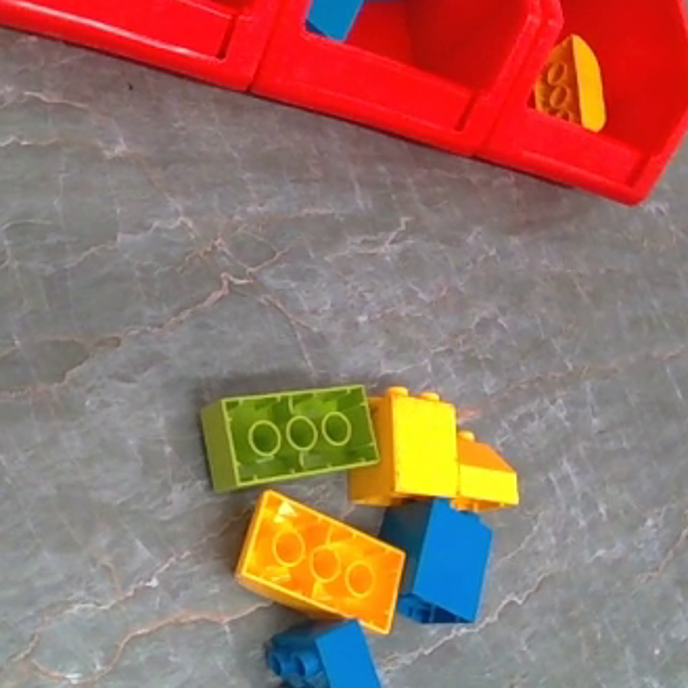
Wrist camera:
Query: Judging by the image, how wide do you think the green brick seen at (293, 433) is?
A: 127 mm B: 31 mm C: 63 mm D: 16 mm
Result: B
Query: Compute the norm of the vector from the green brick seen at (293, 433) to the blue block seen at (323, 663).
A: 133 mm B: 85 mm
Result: B
